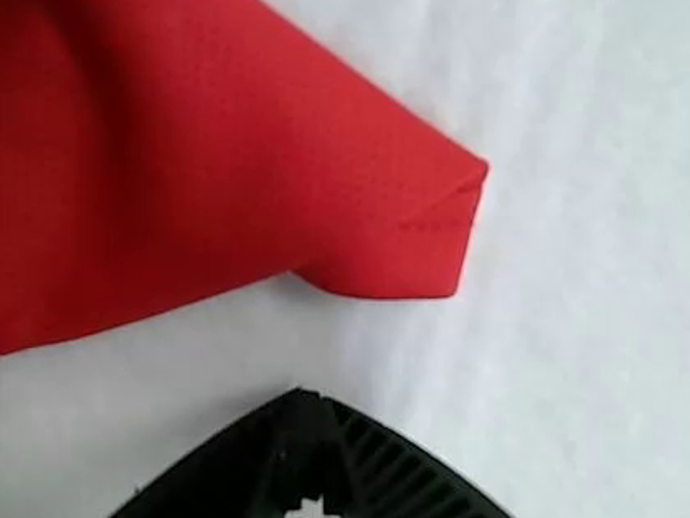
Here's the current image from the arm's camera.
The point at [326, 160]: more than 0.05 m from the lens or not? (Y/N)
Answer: Y
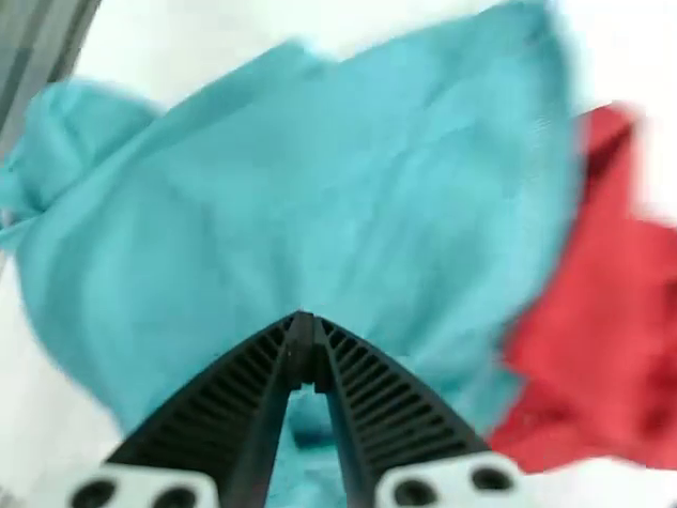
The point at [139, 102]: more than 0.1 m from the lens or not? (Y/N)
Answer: Y
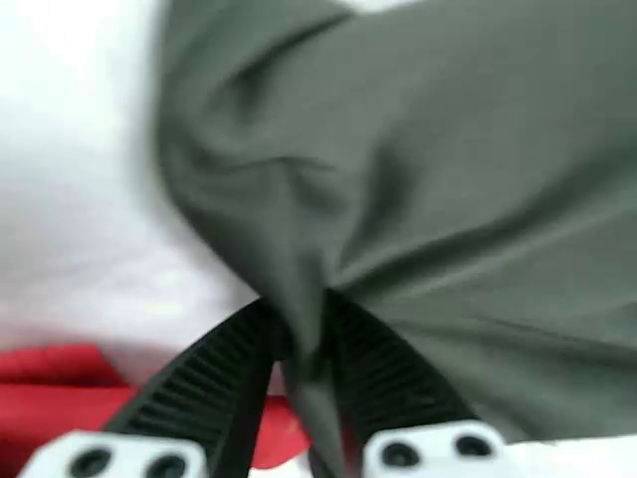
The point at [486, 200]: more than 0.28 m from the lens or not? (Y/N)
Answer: N
